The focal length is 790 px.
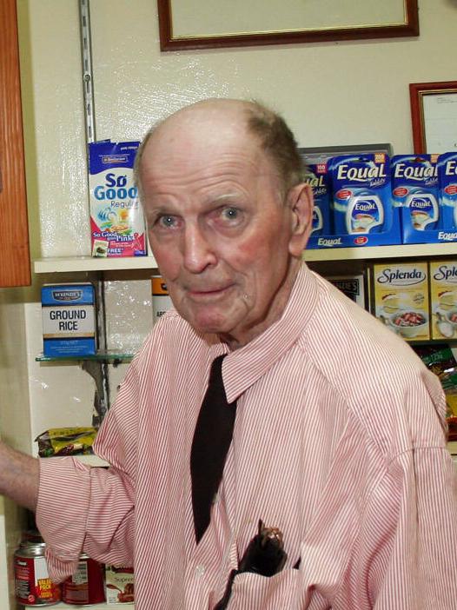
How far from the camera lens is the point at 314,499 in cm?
100

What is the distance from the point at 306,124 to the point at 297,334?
1.20 meters

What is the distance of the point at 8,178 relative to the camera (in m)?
1.58

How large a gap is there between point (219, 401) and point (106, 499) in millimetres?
307

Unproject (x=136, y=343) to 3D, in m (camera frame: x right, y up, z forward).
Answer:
(-0.25, -0.10, 2.14)

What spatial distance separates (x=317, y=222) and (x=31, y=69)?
0.90 meters

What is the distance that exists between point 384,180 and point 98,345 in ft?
2.83

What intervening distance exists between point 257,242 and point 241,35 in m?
1.25

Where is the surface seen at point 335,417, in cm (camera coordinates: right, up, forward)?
(13, -14, 100)

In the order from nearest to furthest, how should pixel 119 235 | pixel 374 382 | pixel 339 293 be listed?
pixel 374 382
pixel 339 293
pixel 119 235

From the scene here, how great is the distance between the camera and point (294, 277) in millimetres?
1102

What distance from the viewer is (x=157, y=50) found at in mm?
2121

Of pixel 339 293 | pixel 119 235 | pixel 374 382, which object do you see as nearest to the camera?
pixel 374 382

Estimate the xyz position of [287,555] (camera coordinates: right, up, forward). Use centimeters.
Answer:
(8, -32, 102)

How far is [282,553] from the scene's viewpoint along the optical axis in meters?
1.02

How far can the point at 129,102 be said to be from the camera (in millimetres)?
2129

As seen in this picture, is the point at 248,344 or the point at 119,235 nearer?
the point at 248,344

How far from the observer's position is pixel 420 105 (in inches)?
82.8

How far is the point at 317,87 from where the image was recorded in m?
2.12

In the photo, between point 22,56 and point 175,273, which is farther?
point 22,56

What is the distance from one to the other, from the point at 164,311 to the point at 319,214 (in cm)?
44

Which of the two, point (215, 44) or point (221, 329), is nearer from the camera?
point (221, 329)

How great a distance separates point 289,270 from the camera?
1.09 meters
